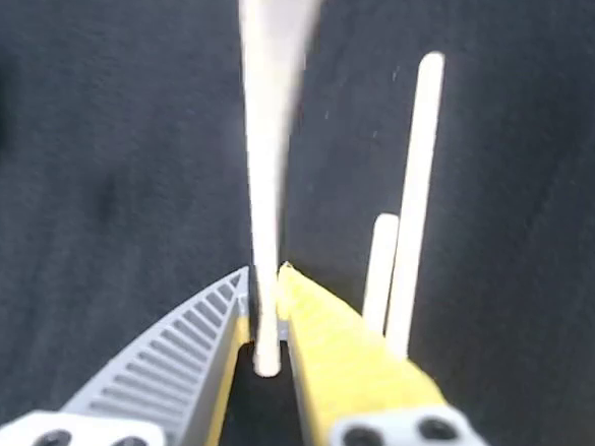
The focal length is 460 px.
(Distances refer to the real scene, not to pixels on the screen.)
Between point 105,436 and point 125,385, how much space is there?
1.7 cm

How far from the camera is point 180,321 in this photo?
10.7 cm

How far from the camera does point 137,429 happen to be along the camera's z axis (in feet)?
0.238

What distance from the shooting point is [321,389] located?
0.088 m

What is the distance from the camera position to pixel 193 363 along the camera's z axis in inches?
3.72

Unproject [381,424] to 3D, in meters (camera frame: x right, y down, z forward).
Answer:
(0.014, 0.033, 0.077)

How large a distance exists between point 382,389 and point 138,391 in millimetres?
45

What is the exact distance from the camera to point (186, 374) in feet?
0.300

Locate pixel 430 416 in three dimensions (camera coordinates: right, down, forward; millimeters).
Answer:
(22, 32, 80)

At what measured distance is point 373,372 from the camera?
3.64 inches

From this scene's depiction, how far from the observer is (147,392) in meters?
0.086

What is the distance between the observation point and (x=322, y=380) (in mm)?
90
